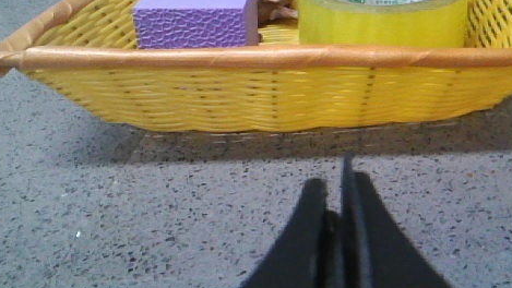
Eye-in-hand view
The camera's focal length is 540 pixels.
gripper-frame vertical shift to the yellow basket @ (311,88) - Down 3.0 cm.
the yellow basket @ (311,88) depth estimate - 26.2 cm.
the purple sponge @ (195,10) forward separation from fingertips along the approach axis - 18.6 cm.
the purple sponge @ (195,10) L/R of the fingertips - Left.
